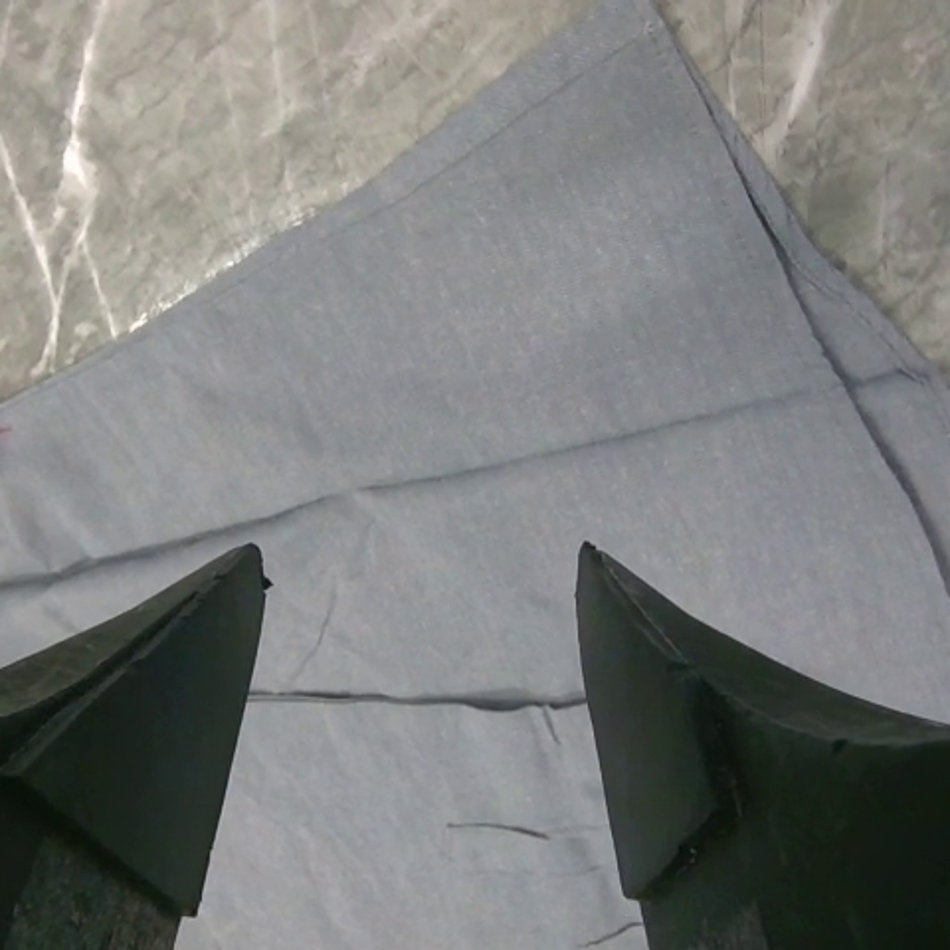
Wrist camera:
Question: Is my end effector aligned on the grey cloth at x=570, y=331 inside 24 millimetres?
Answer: No

